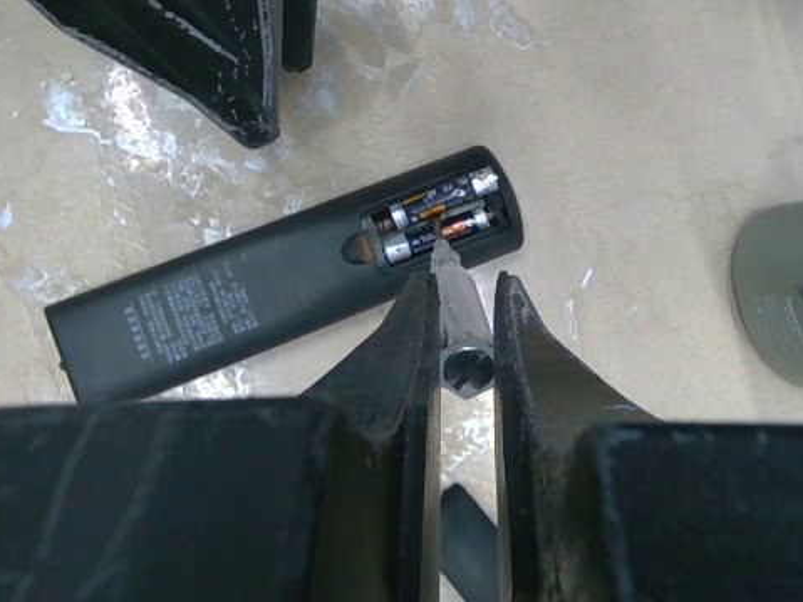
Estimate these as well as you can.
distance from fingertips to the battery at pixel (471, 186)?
Distance is 0.117 m.
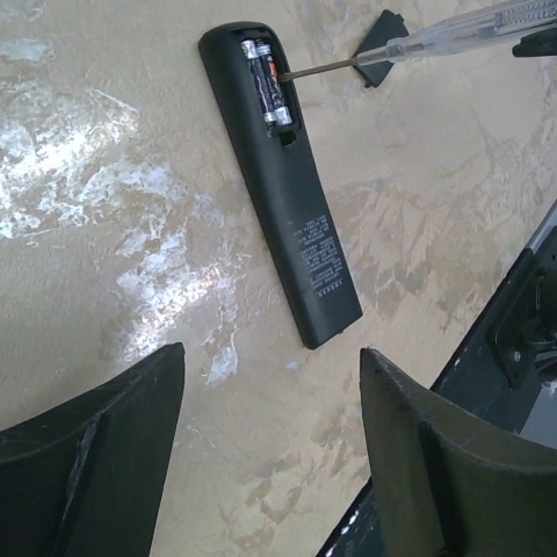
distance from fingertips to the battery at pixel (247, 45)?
Distance is 0.171 m.
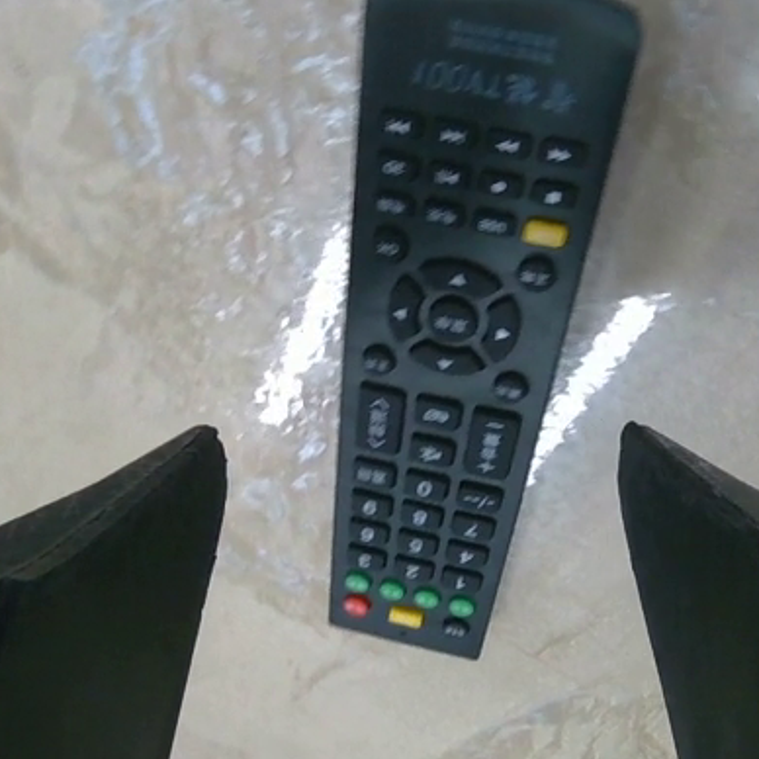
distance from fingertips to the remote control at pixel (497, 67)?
Distance is 0.070 m.
